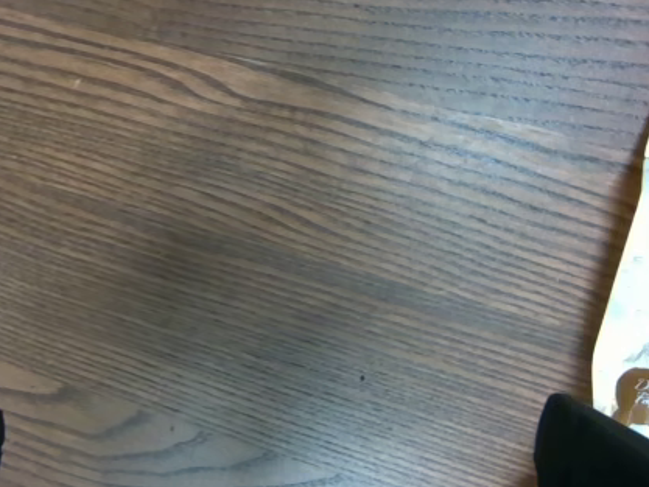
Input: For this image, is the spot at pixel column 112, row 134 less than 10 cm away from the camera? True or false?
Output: False.
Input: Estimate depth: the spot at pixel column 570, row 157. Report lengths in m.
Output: 0.207 m.
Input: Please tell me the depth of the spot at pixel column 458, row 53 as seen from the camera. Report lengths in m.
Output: 0.203 m.
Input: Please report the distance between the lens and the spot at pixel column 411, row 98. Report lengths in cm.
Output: 20.6 cm.
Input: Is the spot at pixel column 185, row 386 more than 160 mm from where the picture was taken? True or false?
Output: True.
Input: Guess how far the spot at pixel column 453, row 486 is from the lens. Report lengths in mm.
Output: 226 mm.
